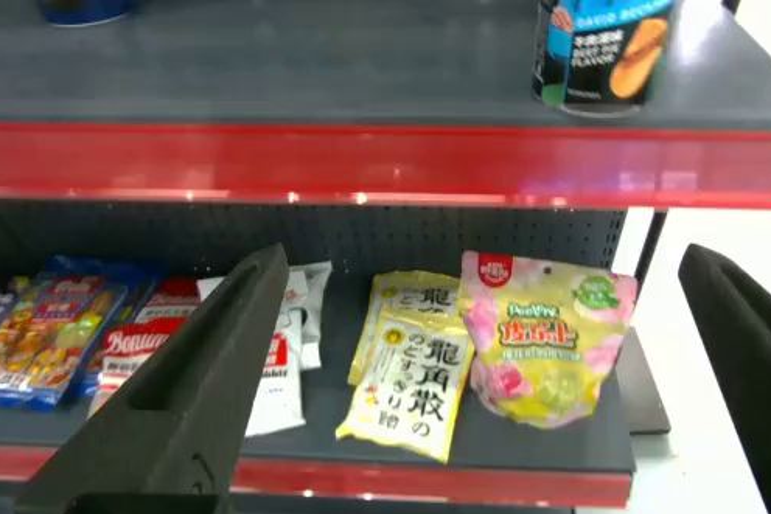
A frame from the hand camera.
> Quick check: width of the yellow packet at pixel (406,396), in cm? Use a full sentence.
A grasp on the yellow packet at pixel (406,396) requires a jaw opening of about 12.0 cm.
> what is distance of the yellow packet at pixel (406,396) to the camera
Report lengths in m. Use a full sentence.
The range from the camera to the yellow packet at pixel (406,396) is 0.609 m.
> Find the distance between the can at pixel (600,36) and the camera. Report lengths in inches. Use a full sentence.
Looking through the camera, the can at pixel (600,36) is about 9.0 in away.
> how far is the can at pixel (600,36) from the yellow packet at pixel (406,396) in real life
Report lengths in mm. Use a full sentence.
The real-world distance between the yellow packet at pixel (406,396) and the can at pixel (600,36) is approximately 467 mm.
